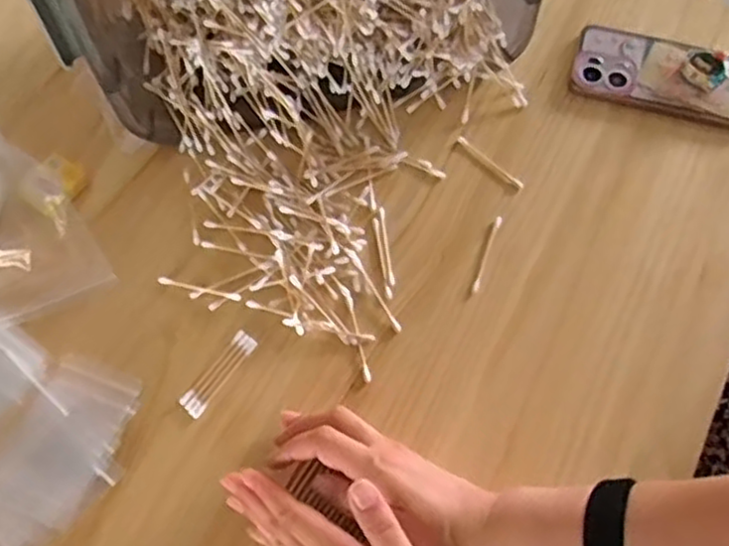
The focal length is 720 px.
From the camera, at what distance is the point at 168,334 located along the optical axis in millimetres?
569

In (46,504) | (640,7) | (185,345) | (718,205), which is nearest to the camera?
(46,504)

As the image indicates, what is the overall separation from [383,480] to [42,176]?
40.0 centimetres

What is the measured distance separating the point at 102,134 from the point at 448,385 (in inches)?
14.87

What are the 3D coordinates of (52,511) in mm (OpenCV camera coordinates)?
(-222, 170, 511)

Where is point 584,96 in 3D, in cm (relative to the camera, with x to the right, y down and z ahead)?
(20.3, -16.3, 66.3)

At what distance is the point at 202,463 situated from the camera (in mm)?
526

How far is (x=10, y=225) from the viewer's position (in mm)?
590

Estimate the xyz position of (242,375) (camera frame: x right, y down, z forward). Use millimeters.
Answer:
(-94, 79, 553)

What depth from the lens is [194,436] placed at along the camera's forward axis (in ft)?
1.75

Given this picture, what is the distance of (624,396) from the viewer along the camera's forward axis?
0.55m

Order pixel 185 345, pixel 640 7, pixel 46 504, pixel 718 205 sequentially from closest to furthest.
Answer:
pixel 46 504, pixel 185 345, pixel 718 205, pixel 640 7

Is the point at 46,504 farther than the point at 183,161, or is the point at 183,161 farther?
the point at 183,161

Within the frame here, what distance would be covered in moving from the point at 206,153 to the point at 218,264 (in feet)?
0.35

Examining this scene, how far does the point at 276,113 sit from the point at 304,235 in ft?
0.40

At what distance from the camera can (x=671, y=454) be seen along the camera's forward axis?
530 millimetres

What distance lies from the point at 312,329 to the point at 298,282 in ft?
0.13

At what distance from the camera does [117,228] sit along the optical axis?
60.5 centimetres

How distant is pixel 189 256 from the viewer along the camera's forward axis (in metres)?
0.59

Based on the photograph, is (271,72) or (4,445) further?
(271,72)

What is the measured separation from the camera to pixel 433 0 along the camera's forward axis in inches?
25.14

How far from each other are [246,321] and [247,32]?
245 mm
